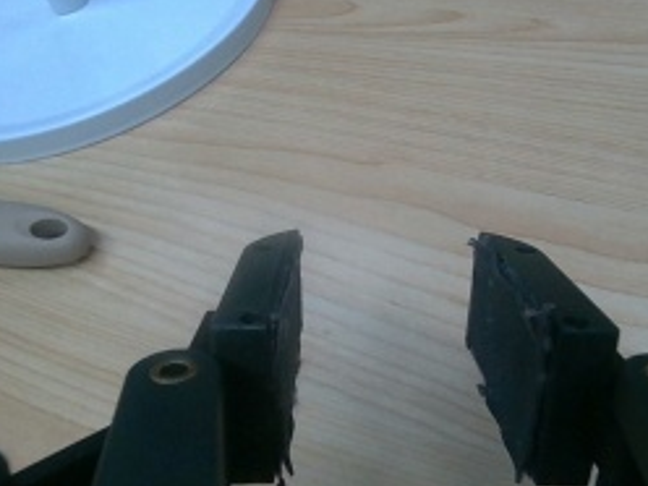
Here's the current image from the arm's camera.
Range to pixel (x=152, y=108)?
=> Maybe 24.0 cm.
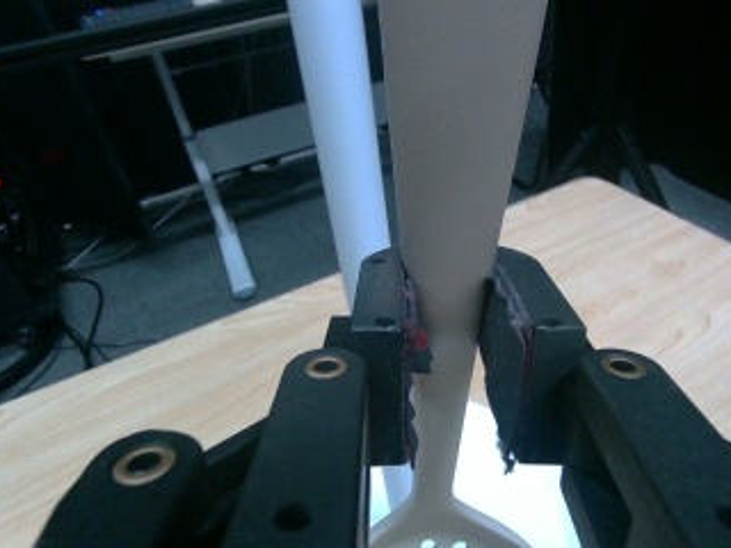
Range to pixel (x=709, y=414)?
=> Maybe 33.5 cm.
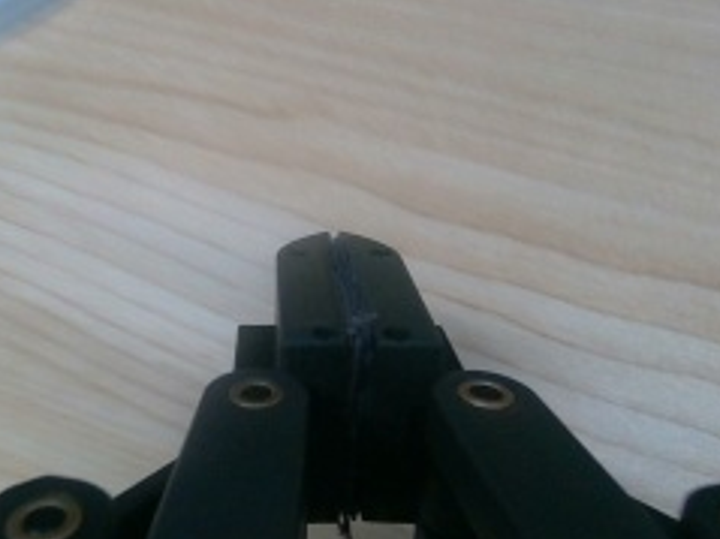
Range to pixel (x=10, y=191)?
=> Maybe 15.8 cm.
